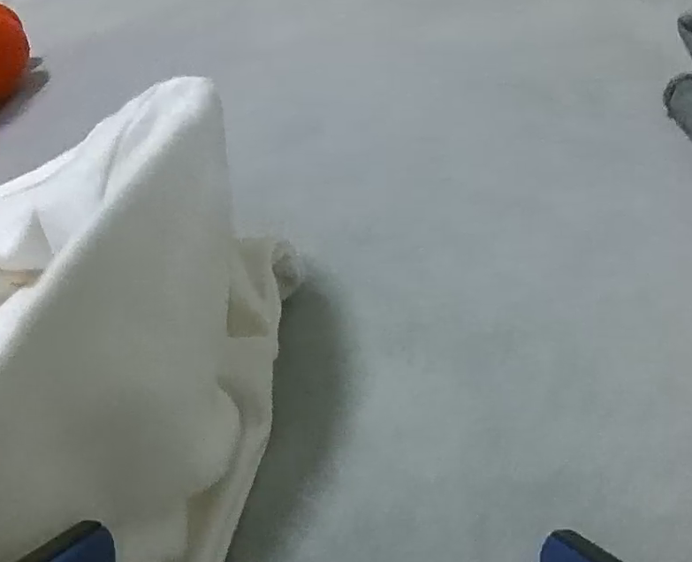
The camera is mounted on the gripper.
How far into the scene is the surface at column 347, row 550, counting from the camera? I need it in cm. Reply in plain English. The distance between the lens and the surface at column 347, row 550 is 16 centimetres.
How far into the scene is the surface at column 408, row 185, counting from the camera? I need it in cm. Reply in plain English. The distance between the lens and the surface at column 408, row 185 is 30 centimetres.
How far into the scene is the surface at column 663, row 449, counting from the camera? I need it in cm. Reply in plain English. The distance between the lens and the surface at column 663, row 449 is 17 centimetres.
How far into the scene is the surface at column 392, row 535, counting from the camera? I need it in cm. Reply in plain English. The distance between the lens and the surface at column 392, row 535 is 16 centimetres.
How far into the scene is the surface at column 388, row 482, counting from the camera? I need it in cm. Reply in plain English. The distance between the lens and the surface at column 388, row 482 is 18 centimetres.
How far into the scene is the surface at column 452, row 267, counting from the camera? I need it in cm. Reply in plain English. The distance between the lens and the surface at column 452, row 267 is 25 centimetres.
